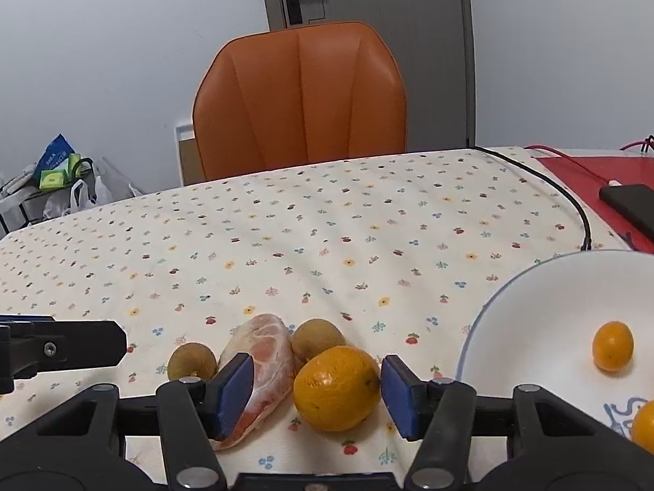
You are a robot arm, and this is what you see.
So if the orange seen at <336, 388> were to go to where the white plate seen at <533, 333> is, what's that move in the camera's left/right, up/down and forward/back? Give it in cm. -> right: 9.8 centimeters / up: 1.7 centimeters / forward: 1.7 centimeters
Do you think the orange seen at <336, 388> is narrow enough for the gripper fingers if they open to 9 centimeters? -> yes
